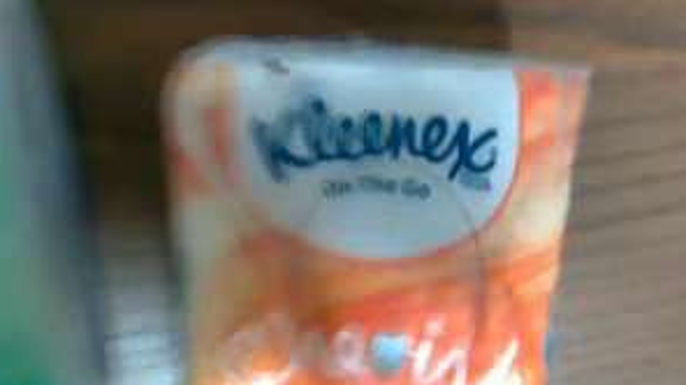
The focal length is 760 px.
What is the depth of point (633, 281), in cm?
13.5
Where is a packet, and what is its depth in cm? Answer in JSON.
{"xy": [369, 156], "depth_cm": 9.4}
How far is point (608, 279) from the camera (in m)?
0.135
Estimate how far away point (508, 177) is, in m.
0.096
